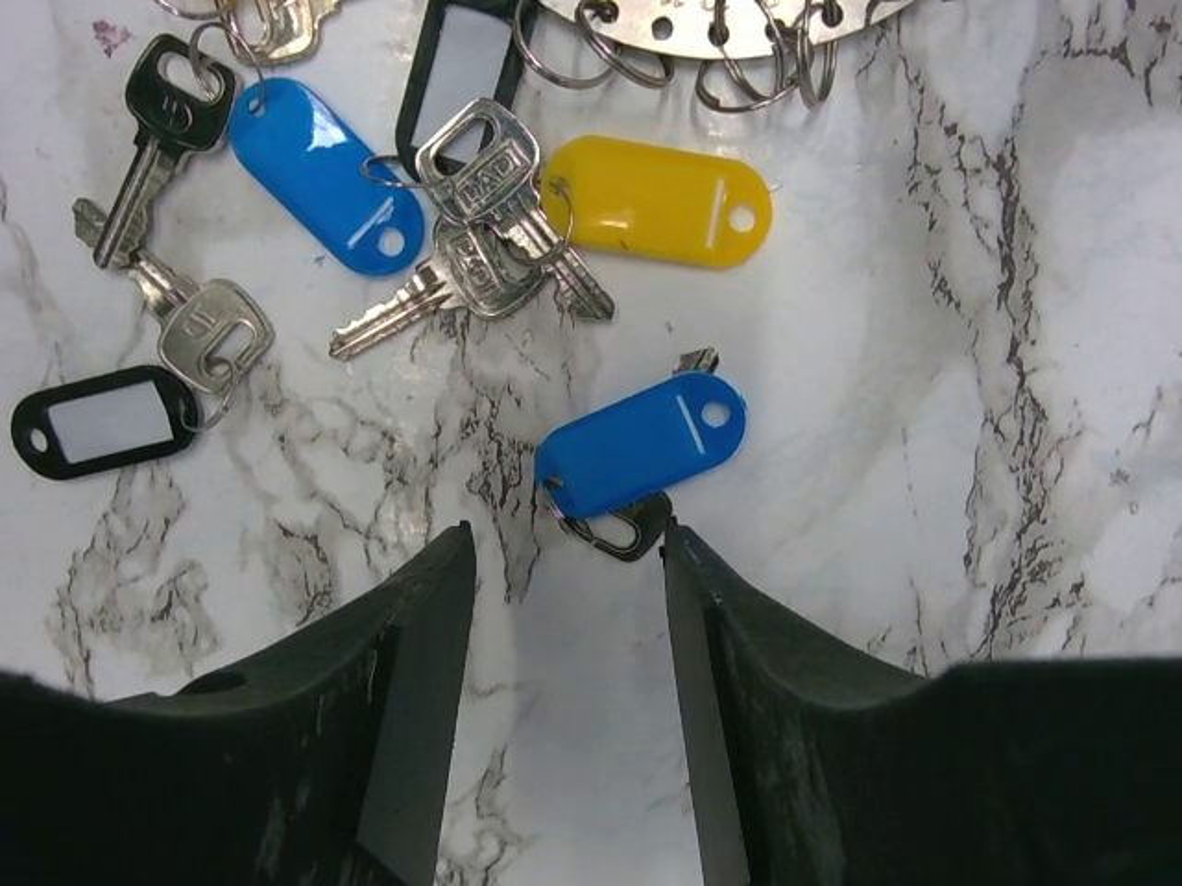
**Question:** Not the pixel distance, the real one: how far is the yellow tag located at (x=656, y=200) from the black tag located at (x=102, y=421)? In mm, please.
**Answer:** 138 millimetres

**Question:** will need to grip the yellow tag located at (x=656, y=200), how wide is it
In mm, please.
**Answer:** 22 millimetres

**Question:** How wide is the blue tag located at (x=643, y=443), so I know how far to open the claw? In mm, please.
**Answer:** 22 millimetres

